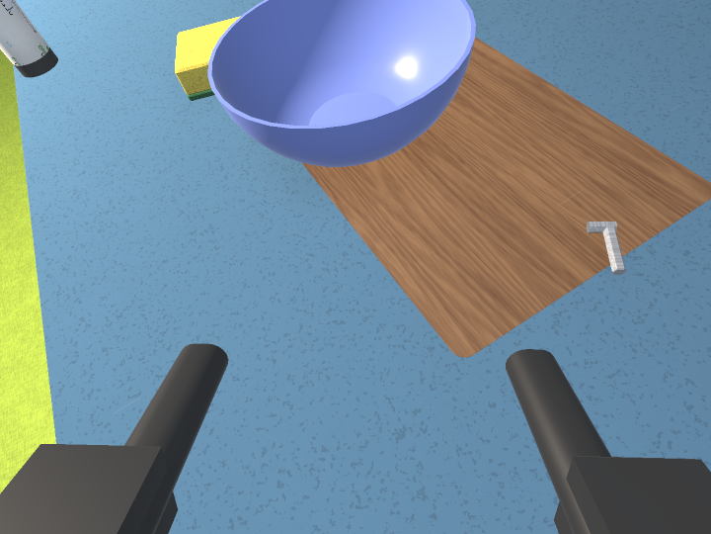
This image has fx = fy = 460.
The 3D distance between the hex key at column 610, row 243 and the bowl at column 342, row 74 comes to 26.5 centimeters.
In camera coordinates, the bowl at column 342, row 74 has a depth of 40.8 centimeters.
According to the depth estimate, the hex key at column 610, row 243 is 27.7 centimeters from the camera.
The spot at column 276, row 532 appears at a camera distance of 22.5 centimeters.
